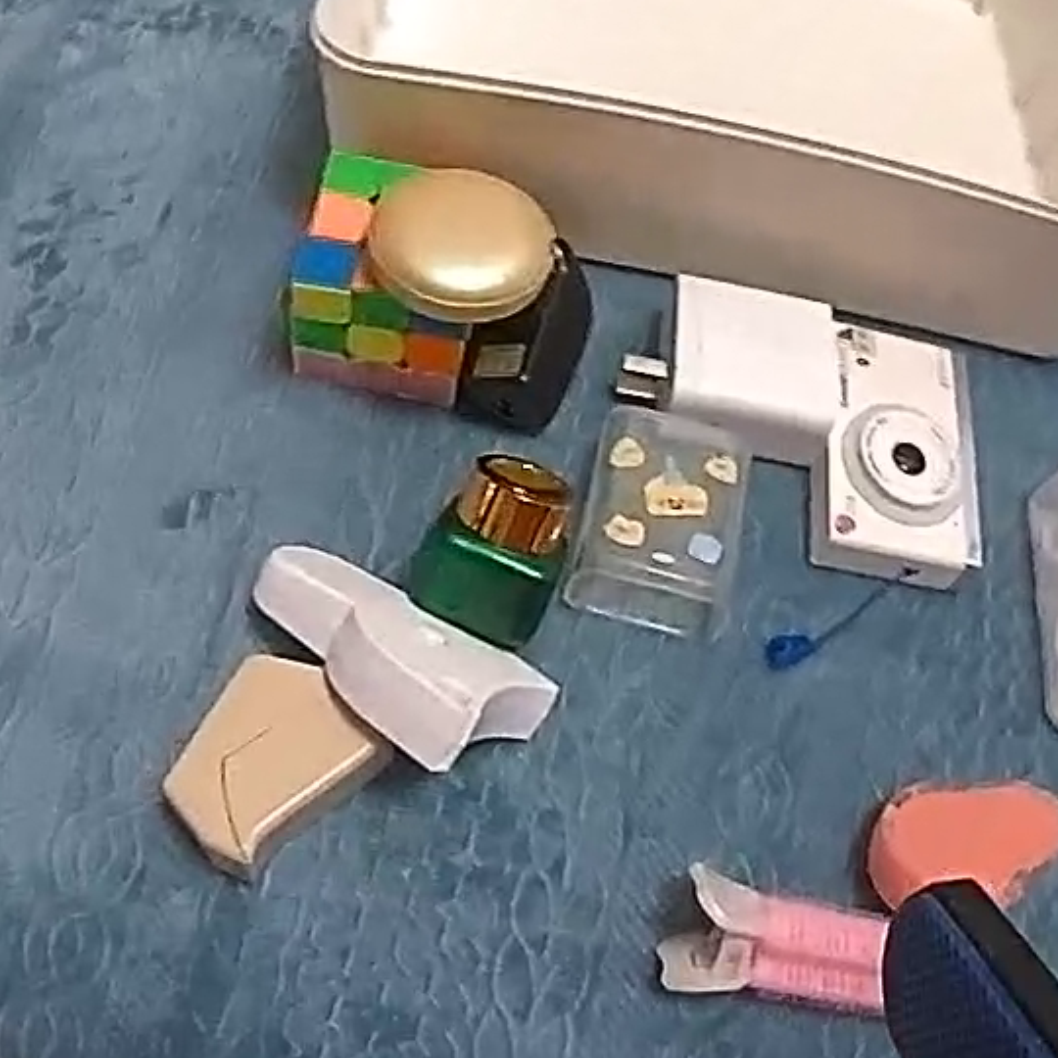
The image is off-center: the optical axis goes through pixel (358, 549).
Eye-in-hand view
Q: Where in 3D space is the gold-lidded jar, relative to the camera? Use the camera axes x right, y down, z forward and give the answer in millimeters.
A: 28, -85, 335
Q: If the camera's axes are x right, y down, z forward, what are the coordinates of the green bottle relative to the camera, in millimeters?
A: 35, 1, 331
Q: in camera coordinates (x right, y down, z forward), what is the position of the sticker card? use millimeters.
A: 83, -7, 345
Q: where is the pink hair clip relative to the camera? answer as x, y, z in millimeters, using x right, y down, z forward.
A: 110, 108, 296
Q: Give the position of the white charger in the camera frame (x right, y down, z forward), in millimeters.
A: 125, -55, 368
